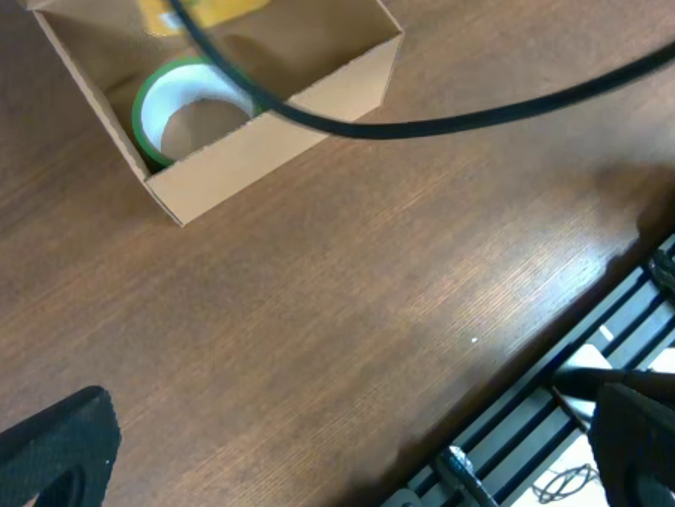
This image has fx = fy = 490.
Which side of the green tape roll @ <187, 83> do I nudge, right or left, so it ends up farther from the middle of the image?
right
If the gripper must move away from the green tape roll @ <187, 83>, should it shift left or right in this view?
right
